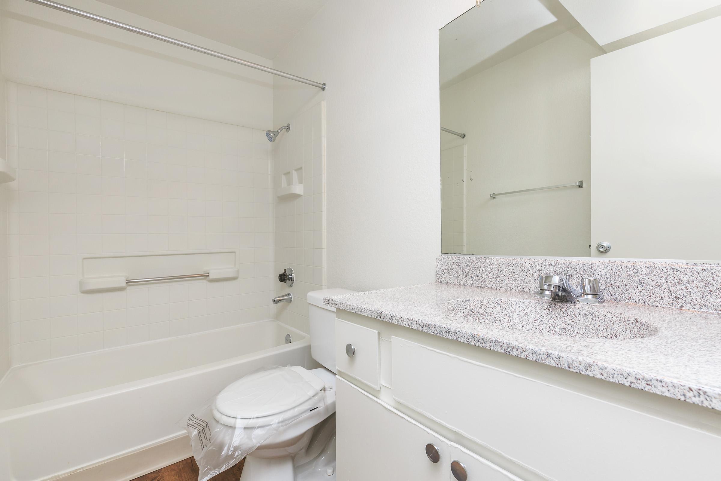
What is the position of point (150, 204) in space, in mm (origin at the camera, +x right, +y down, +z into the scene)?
(-1307, -222, 2016)

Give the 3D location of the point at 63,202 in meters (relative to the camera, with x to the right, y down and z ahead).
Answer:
(-1.62, -0.21, 1.77)

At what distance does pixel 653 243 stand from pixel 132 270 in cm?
240

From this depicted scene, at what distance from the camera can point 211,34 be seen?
7.06 feet

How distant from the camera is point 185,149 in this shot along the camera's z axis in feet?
6.99

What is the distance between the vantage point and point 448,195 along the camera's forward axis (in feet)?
3.97

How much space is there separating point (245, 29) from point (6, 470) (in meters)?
2.42

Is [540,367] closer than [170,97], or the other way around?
[540,367]

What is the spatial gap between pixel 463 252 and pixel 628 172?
516 mm

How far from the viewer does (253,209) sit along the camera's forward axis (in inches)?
95.5

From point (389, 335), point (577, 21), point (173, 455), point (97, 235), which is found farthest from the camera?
point (97, 235)

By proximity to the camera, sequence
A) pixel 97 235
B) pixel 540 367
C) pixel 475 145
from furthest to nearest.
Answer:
pixel 97 235 > pixel 475 145 > pixel 540 367

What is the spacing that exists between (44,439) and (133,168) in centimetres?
142

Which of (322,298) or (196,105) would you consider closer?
(322,298)

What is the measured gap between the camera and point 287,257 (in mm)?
2295

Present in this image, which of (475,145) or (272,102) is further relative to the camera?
(272,102)

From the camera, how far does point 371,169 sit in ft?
5.11

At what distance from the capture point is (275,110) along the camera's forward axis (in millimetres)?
2463

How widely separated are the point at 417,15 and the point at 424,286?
1.09 meters

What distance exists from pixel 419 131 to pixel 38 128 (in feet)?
6.48

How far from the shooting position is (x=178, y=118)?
2107 mm

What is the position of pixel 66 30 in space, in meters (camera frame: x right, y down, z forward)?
(-1.60, -1.14, 1.76)

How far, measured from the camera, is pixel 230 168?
2316 mm
